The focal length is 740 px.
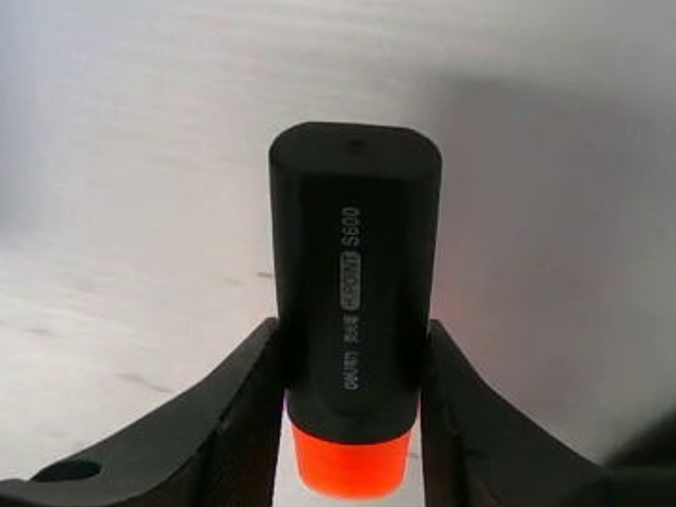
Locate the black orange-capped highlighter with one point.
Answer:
(353, 252)

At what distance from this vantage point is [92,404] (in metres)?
0.246

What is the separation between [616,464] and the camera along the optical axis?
0.200 meters

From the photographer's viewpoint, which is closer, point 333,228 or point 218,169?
point 333,228

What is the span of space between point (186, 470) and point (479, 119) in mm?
99

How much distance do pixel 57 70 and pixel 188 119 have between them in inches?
1.25

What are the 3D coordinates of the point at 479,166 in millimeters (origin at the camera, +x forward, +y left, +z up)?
(156, -30, 19)

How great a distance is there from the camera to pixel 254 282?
194 mm

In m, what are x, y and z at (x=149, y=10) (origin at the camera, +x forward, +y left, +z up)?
(0.154, 0.039, 0.050)

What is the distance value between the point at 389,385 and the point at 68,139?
0.102m

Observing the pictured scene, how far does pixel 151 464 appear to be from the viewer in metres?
0.078

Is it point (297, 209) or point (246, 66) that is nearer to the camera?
point (297, 209)

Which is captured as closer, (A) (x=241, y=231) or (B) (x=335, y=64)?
(B) (x=335, y=64)

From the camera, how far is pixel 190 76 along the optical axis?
161 mm

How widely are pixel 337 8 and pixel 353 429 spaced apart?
0.266ft

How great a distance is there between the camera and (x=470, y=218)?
0.164 meters

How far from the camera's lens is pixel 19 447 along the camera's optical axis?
0.275m

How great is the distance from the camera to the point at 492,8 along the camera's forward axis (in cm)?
13.5
